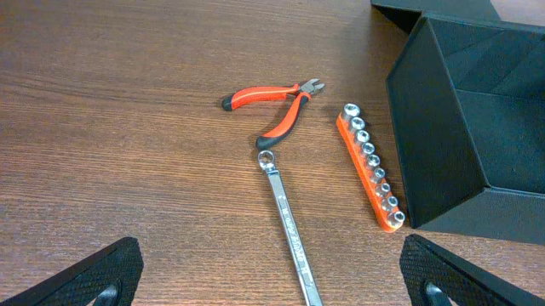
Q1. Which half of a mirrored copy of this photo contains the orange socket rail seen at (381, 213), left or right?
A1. left

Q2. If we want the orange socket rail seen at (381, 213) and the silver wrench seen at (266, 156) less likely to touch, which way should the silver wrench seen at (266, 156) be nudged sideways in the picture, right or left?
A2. left

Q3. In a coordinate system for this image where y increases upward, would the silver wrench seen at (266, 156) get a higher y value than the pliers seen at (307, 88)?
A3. no

